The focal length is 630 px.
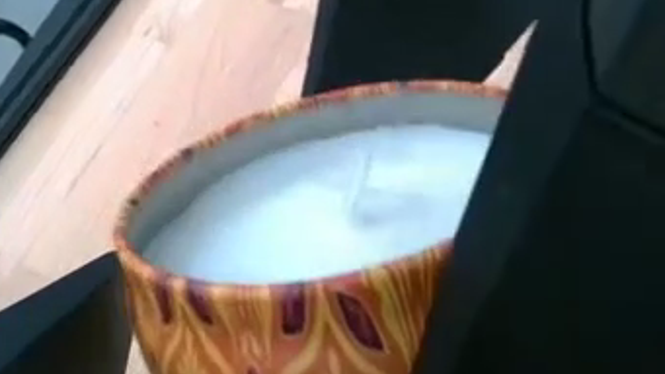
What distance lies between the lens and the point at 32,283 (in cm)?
40.2

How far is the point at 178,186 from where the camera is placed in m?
0.10

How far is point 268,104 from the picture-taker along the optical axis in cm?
45.5

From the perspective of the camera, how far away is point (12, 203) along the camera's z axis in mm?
425

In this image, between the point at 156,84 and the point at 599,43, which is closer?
the point at 599,43

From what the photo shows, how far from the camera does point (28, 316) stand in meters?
0.08

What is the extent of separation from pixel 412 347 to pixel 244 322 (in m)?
0.02

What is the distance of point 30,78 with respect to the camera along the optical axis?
17.96 inches

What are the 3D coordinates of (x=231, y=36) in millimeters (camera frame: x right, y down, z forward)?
(-79, -118, 481)

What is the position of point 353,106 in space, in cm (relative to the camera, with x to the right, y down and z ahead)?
(0.3, -1.3, 10.4)

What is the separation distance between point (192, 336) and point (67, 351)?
0.02 meters

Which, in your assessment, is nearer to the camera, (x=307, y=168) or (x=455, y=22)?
(x=307, y=168)

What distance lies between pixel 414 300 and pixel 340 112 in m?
0.04

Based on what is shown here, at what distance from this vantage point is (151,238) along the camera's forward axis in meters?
0.09

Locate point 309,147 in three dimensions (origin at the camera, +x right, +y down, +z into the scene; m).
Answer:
(-0.004, -0.007, 0.104)

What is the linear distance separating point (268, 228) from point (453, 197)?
26 mm

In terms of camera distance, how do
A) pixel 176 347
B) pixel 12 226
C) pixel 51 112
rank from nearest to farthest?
pixel 176 347
pixel 12 226
pixel 51 112

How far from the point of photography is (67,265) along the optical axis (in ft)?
1.33

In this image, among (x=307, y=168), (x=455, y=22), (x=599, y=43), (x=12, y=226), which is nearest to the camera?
(x=599, y=43)

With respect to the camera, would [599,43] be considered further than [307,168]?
No

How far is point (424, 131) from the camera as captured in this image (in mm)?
101

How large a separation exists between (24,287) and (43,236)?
1.41 inches

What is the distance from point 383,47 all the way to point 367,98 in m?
0.02
